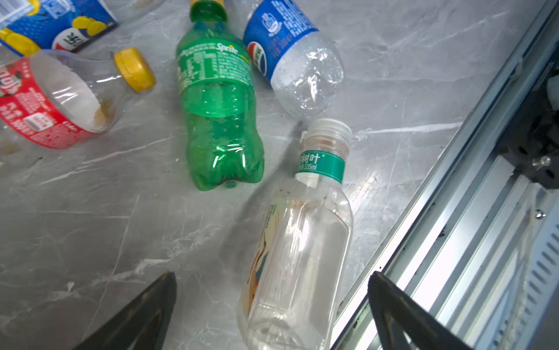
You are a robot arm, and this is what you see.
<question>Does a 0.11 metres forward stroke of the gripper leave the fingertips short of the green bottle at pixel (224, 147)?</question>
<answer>No</answer>
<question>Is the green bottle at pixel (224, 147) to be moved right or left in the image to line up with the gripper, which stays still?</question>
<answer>right</answer>
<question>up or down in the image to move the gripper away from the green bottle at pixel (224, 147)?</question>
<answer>down</answer>
